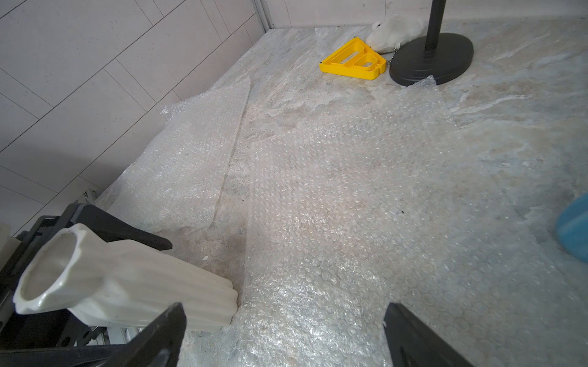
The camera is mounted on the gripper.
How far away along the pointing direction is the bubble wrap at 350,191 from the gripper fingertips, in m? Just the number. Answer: 0.195
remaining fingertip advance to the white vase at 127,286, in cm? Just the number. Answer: 4.3
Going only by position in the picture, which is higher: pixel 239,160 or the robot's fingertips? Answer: pixel 239,160
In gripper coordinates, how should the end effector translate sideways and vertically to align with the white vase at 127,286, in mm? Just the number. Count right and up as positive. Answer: (-117, -37)
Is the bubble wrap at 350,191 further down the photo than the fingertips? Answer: no
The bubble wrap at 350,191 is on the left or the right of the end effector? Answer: right
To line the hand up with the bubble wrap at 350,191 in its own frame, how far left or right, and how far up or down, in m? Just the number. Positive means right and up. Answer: (0.088, -0.038)
